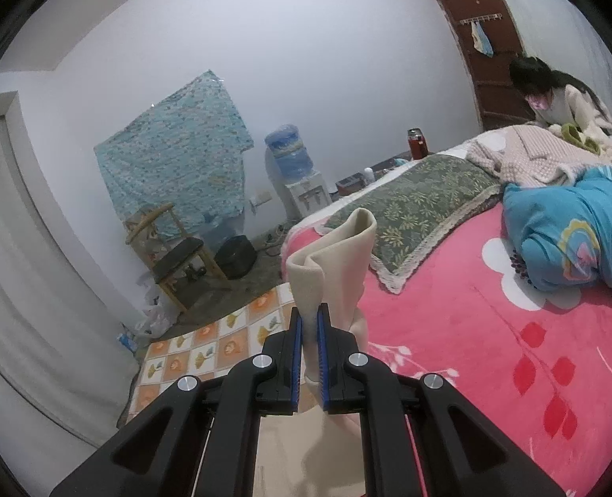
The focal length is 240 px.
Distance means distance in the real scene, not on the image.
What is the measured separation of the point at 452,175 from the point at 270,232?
5.526ft

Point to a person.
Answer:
(556,100)

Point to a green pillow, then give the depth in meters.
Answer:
[417, 199], 0.524 meters

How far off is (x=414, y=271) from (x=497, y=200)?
0.354 metres

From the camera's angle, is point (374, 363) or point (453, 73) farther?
point (453, 73)

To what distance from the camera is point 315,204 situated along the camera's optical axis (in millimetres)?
1844

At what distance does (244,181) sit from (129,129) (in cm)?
111.7

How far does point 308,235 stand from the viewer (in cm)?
66.8

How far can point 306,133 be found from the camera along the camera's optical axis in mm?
1730

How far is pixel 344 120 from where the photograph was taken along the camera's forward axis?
172.2 cm

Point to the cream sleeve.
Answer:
(334, 258)

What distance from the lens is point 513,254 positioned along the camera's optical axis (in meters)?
0.370

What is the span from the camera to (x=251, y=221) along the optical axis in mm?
2033

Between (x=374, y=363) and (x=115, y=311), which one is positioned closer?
(x=374, y=363)

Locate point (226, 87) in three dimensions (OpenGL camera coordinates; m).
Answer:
(-0.596, 1.209, -1.481)

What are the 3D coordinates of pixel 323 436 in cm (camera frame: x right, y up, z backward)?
(2.6, -27.6, -28.3)

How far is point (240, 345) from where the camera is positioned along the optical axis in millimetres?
520

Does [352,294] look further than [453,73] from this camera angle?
No

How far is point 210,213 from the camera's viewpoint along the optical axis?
1883 mm

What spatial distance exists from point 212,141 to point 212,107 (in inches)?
10.76

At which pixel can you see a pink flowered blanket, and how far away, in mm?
(469,329), 302 mm
